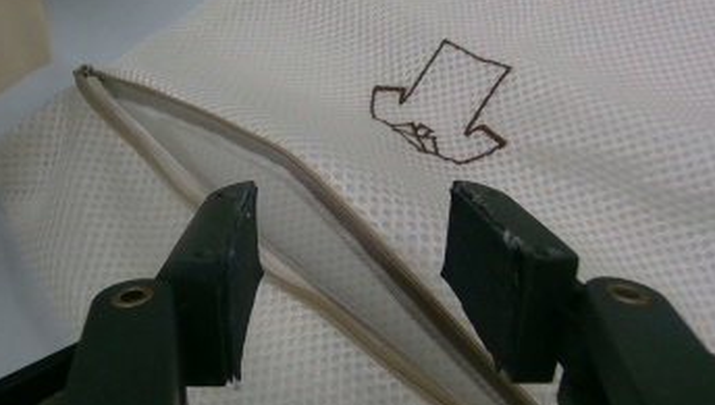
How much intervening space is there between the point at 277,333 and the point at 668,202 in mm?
143

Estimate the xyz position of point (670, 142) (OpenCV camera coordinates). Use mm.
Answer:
(117, -22, 176)

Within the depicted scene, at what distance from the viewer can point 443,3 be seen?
0.749 ft

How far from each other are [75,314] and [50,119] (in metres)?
0.088

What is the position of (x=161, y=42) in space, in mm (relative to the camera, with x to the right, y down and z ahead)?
(-100, -82, 224)

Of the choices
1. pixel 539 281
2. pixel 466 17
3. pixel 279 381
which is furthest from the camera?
pixel 466 17

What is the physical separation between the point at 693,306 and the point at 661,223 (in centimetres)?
2.9

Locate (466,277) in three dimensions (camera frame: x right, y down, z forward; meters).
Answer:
(0.024, 0.016, 0.100)

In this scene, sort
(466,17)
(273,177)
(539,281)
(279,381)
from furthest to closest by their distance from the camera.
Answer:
(466,17)
(273,177)
(279,381)
(539,281)

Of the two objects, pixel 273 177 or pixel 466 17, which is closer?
pixel 273 177

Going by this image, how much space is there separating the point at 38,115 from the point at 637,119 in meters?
0.246

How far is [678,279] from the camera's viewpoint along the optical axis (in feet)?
0.505

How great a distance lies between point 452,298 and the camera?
0.418 feet

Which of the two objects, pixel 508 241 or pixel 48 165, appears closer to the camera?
pixel 508 241

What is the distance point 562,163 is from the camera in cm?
17.7

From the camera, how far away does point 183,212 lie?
15.9cm

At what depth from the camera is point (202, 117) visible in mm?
172

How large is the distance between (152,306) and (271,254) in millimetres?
94

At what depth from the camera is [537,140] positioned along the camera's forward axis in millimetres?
183

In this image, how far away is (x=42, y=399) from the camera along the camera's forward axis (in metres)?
0.062

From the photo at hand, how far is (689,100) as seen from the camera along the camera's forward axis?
0.623ft

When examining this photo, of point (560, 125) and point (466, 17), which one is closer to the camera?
point (560, 125)

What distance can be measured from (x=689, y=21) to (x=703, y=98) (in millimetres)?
46
